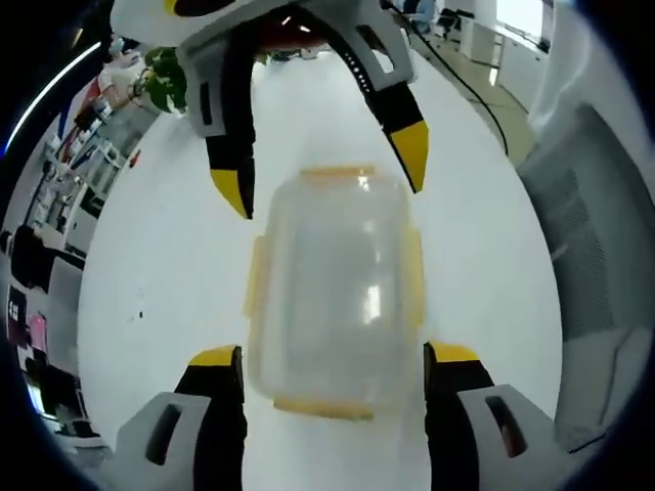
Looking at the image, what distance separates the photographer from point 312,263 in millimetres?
221

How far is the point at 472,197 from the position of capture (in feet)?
0.709

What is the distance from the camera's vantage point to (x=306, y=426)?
15.7 cm

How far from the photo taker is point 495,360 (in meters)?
0.146

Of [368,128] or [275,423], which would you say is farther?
[368,128]

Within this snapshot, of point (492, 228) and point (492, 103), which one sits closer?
point (492, 228)

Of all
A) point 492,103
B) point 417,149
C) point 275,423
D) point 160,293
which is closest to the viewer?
point 417,149

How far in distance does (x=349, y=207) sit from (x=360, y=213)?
15 mm

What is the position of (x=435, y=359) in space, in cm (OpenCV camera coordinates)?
(4.7, 5.2, 8.2)

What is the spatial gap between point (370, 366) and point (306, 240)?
5.65 inches

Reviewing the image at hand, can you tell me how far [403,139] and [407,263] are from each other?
0.426 ft

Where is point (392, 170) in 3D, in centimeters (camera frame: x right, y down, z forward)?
(7.3, -9.4, 25.0)

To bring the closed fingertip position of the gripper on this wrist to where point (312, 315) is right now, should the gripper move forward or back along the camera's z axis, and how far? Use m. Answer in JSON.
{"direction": "forward", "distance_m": 0.076}

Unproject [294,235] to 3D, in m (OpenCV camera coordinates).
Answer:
(-0.043, -0.012, 0.238)

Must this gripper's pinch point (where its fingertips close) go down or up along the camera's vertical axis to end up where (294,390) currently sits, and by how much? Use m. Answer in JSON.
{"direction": "down", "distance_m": 0.088}

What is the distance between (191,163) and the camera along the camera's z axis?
1.166ft

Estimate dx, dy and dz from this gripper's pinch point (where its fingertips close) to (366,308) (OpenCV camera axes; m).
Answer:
(0.034, 0.007, 0.070)

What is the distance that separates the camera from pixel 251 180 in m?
0.141

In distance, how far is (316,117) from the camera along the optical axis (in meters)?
0.324

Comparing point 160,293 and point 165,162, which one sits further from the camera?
point 165,162

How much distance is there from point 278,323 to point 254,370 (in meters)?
0.060

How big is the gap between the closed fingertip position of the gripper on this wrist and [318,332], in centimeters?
7.6

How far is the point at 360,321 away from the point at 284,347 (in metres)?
0.079

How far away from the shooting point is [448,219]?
8.35 inches

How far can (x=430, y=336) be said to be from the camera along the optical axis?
6.79 inches

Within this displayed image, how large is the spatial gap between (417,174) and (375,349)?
149 millimetres

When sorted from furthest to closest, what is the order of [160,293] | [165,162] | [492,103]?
1. [492,103]
2. [165,162]
3. [160,293]
